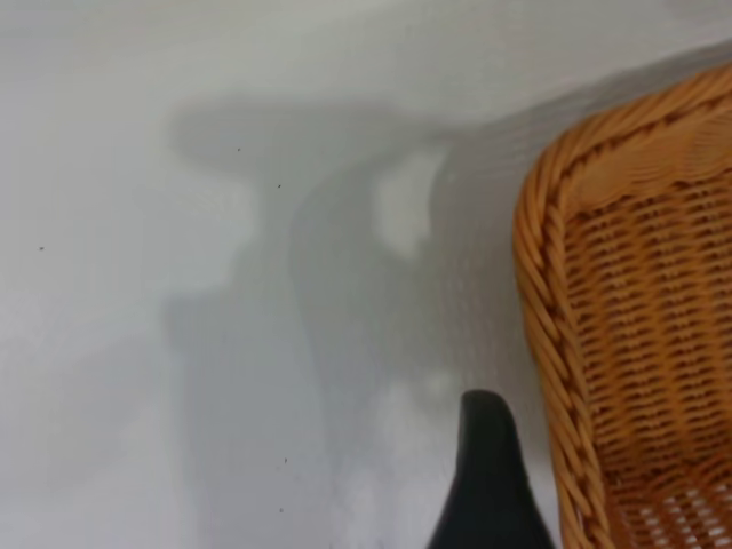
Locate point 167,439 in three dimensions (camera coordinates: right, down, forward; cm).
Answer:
(-7.2, 5.5, 24.6)

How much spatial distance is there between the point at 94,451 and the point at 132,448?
12 mm

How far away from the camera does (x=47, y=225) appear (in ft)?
0.778

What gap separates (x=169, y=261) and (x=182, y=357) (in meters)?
0.034

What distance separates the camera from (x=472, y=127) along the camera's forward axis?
25.0cm

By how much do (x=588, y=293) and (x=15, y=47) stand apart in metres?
0.211

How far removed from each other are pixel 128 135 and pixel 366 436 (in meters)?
0.133

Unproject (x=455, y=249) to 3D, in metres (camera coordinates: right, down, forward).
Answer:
(0.029, -0.011, 0.253)

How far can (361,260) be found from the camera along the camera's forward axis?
0.249m

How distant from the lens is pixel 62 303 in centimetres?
23.9

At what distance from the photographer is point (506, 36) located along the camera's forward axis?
9.76 inches

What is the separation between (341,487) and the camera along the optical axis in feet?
0.834

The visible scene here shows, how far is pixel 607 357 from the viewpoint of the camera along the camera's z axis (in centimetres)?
25.1

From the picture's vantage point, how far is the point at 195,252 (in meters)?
0.243

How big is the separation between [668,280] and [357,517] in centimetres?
14.0

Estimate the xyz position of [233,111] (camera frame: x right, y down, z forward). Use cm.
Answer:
(-4.8, -5.8, 24.1)

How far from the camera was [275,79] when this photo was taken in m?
0.242

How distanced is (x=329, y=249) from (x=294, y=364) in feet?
0.140
